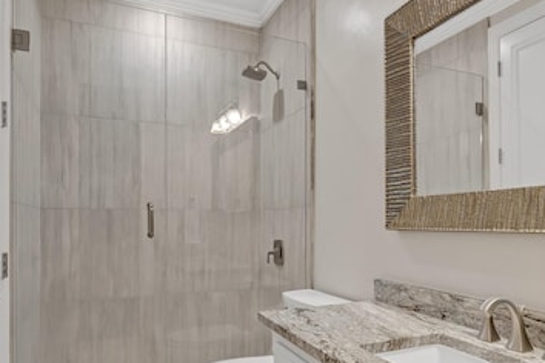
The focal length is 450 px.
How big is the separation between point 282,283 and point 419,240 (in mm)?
1160

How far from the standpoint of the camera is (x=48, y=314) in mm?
2570

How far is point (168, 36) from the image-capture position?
2941 mm

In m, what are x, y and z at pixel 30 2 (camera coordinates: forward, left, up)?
(2.43, 1.20, 0.88)

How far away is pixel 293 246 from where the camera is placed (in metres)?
2.55

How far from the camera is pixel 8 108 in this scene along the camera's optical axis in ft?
6.36

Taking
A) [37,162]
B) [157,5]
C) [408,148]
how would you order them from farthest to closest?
[157,5]
[37,162]
[408,148]

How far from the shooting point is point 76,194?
8.86ft

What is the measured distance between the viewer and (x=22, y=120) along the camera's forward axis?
7.25 ft

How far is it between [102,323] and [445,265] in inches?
82.3

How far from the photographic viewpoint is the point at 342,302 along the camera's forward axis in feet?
6.50

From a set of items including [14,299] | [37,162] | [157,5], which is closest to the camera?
[14,299]

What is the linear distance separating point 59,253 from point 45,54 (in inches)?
43.5

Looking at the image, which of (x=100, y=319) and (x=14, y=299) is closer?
(x=14, y=299)

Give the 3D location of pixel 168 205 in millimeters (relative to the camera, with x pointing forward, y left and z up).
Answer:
(2837, 640, -161)

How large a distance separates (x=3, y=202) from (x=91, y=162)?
0.94 m

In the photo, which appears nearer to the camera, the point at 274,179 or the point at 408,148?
the point at 408,148

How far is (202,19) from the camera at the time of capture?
3.11 m

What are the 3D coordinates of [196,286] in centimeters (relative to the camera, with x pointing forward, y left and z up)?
(280, 47, -67)

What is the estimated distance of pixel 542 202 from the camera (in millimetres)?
1136

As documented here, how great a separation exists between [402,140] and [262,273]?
4.61 feet

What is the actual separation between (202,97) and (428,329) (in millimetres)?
2085

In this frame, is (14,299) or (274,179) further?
(274,179)
